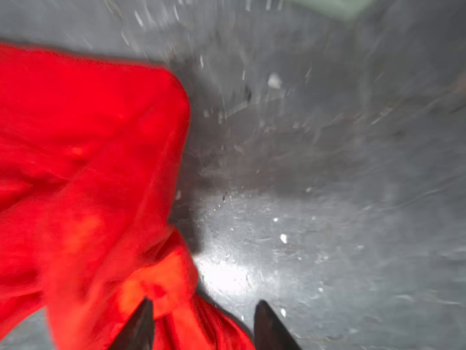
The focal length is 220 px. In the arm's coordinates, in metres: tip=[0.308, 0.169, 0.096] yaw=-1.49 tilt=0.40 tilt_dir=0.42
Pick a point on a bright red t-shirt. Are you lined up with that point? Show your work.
Bright red t-shirt: at (40, 175)
Spot straight below the gripper: (217, 243)
Offset right in the picture: about -0.141 m
Offset up in the picture: about 0.051 m
Picture right, in the arm's axes = (cos(yaw), sin(yaw)) = (cos(-1.49), sin(-1.49)) = (0.081, -0.997)
Picture up, in the arm's axes = (-sin(yaw), cos(yaw)) = (0.997, 0.081)
Move = offset right * picture right + offset up * picture up = -0.141 * (0.081, -0.997) + 0.051 * (0.997, 0.081) = (0.039, 0.145) m
Goal = tip + move = (0.308, 0.169) + (0.039, 0.145) = (0.347, 0.314) m
Length of the move = sqrt(0.039^2 + 0.145^2) = 0.150 m
Lined up (within 0.02 m)? 0.150 >= 0.02, so no
